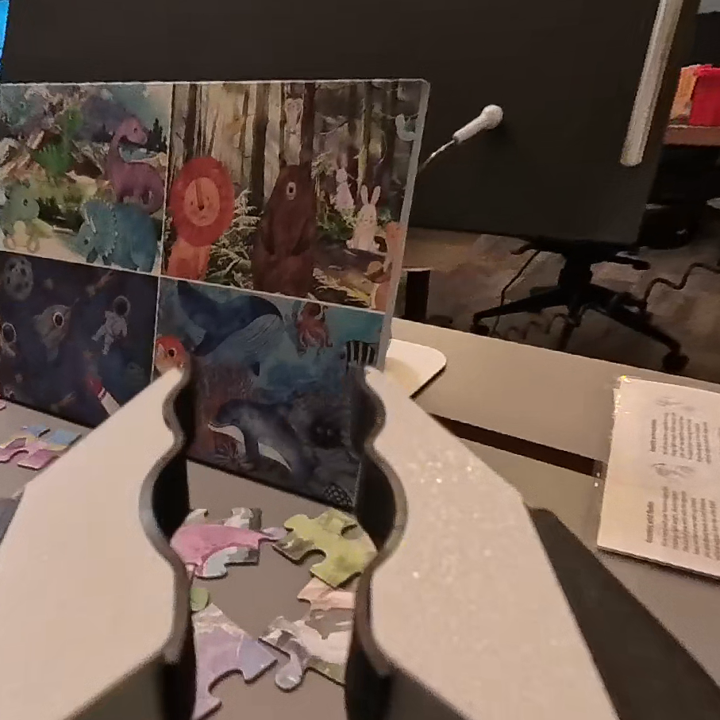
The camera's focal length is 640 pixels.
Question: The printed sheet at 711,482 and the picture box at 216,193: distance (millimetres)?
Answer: 332 millimetres

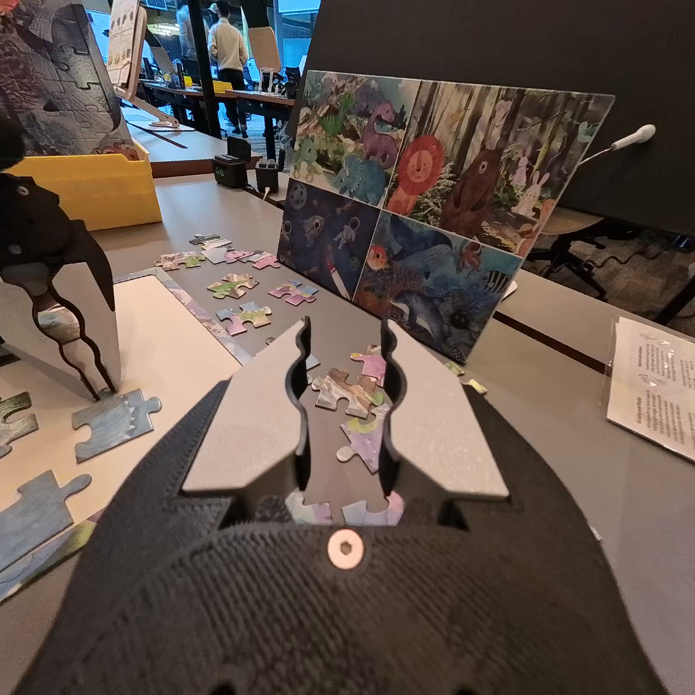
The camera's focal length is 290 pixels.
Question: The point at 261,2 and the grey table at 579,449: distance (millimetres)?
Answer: 3022 millimetres

